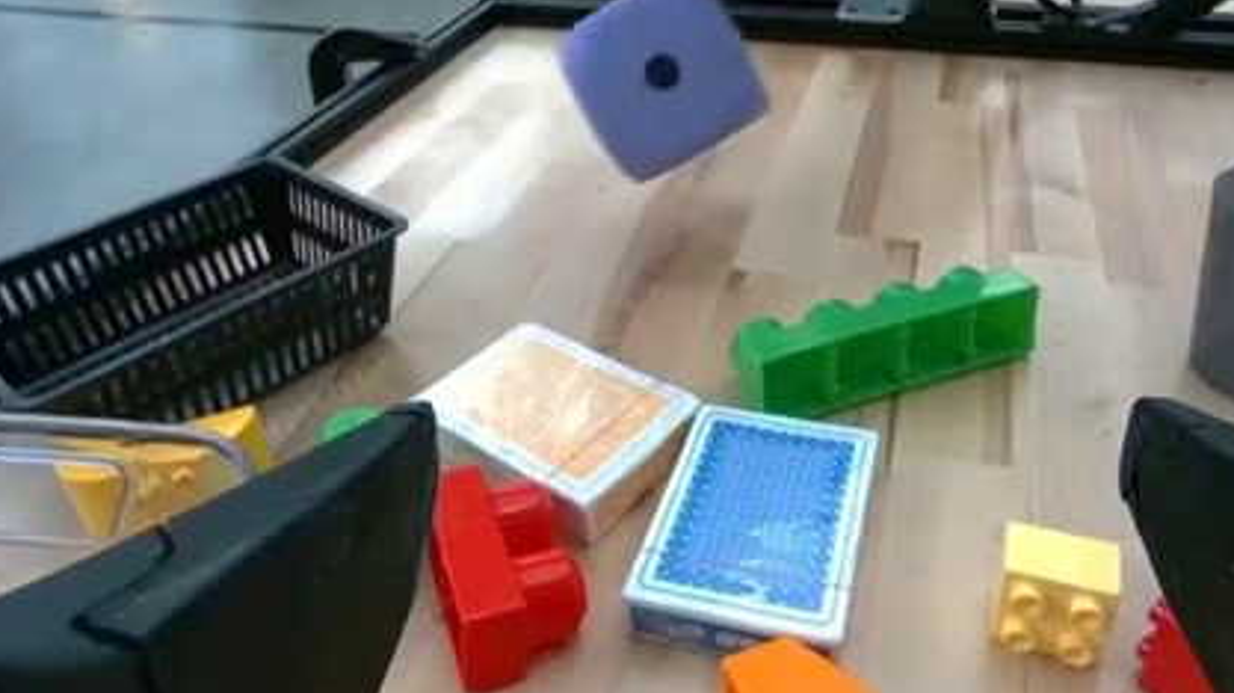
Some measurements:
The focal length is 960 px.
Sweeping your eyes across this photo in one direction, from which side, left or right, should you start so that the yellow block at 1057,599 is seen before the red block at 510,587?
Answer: right
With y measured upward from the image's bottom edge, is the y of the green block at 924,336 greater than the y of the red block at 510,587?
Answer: yes
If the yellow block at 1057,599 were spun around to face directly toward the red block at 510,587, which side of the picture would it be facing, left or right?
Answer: left
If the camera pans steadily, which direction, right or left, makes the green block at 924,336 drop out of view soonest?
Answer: left
